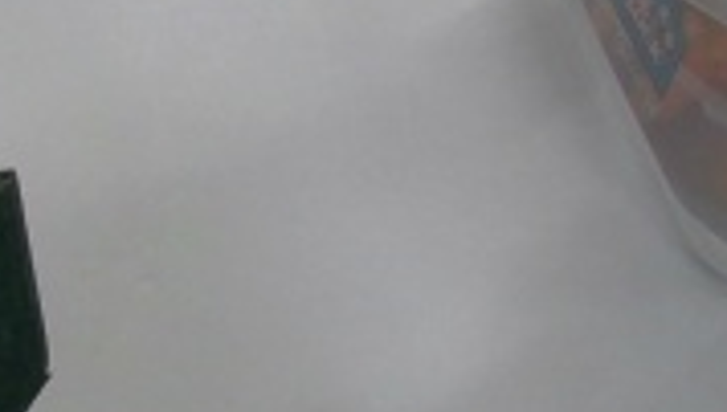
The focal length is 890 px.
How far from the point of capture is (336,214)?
0.17 meters

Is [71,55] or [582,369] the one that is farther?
[71,55]

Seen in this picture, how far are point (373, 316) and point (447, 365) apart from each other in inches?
0.62

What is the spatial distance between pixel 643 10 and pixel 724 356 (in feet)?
0.23

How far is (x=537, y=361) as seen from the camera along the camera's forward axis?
6.08 inches

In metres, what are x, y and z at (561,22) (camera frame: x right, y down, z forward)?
(0.046, -0.043, 0.207)

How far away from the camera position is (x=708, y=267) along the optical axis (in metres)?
0.17

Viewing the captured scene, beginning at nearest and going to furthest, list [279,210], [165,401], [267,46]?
[165,401] → [279,210] → [267,46]

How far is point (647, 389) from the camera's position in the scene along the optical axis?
15.3 cm

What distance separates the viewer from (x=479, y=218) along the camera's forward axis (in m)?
0.17

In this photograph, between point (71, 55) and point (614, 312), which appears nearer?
point (614, 312)

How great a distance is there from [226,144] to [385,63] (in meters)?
0.04

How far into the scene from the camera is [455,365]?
153 mm

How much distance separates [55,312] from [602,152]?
4.40 inches

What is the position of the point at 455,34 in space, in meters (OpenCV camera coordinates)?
(0.021, -0.039, 0.202)

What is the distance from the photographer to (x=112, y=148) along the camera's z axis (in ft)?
0.57

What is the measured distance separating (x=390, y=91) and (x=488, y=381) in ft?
0.23

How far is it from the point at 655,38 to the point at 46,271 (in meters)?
0.12

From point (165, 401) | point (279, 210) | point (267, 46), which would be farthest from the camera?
point (267, 46)

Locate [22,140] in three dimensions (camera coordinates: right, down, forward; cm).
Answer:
(-6.7, -1.3, 17.5)

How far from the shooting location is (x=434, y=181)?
176 millimetres

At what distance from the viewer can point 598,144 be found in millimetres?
186
